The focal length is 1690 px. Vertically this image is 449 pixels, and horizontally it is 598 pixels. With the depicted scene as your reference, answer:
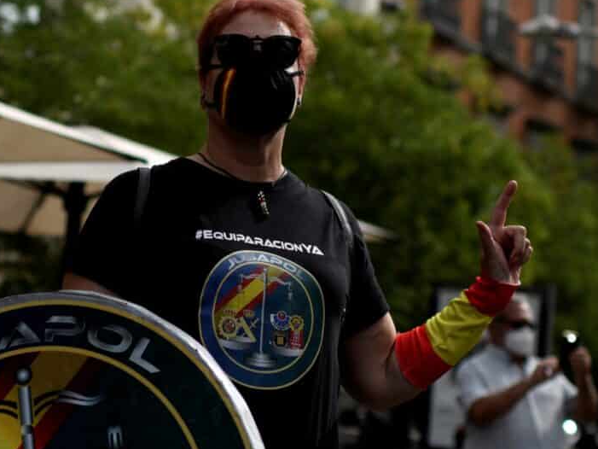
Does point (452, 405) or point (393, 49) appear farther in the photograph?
point (393, 49)

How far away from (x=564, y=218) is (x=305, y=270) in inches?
1055

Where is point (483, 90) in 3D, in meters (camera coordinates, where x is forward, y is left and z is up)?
(24.67, -2.62, 1.90)

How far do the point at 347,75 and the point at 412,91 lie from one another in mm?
810

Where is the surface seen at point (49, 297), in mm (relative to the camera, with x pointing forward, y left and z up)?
(2748, 407, -119)

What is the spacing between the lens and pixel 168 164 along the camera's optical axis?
3.14m

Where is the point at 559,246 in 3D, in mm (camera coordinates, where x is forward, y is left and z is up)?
(29201, -4390, -381)

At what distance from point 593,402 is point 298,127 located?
1206 centimetres

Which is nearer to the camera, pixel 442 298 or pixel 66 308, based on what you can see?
pixel 66 308

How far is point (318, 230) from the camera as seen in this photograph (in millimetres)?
3174

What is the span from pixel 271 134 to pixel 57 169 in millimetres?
7786

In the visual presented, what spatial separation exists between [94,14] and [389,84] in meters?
4.12

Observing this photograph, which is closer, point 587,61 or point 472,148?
point 472,148

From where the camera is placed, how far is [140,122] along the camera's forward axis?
16.4m

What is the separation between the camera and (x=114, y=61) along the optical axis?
1646 cm

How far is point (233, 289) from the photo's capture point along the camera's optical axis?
2.98 meters

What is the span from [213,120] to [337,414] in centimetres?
60

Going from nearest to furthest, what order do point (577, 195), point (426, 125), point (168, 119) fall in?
point (168, 119), point (426, 125), point (577, 195)

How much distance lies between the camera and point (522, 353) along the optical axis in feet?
27.7

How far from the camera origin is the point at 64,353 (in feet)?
9.05

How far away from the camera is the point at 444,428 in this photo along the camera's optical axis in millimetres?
14189

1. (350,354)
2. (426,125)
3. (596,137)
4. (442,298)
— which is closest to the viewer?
(350,354)

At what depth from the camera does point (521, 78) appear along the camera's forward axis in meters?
41.3
